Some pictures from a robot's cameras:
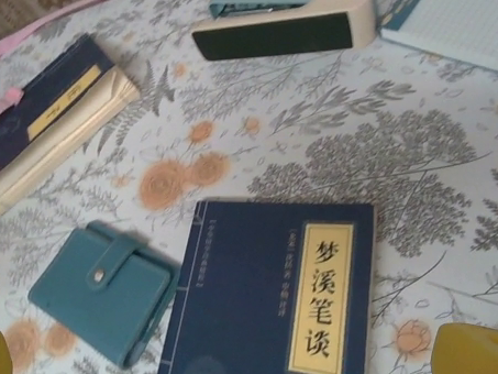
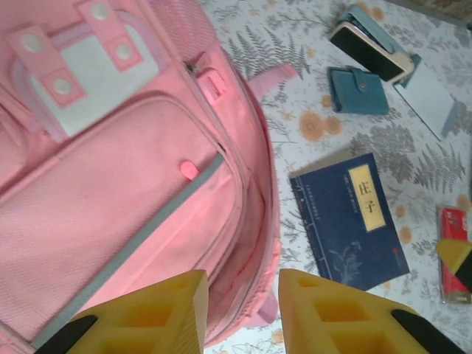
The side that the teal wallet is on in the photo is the right.
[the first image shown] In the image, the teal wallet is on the left.
